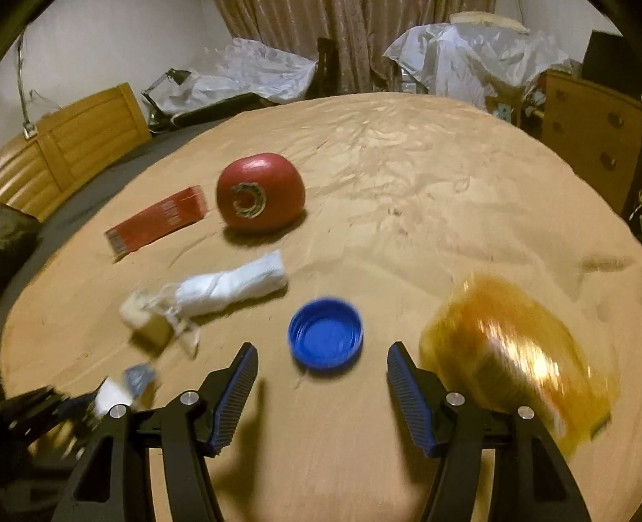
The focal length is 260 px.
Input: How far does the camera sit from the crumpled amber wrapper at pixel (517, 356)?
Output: Roughly 74 millimetres.
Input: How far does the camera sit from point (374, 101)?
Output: Roughly 809 millimetres.
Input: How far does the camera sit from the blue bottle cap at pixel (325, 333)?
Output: Roughly 136 millimetres.
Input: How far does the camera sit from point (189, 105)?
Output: Roughly 1451 millimetres.
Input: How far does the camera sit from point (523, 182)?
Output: Roughly 248 millimetres.
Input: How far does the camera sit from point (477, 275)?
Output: Roughly 155 millimetres.
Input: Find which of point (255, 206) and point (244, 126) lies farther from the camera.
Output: Point (244, 126).
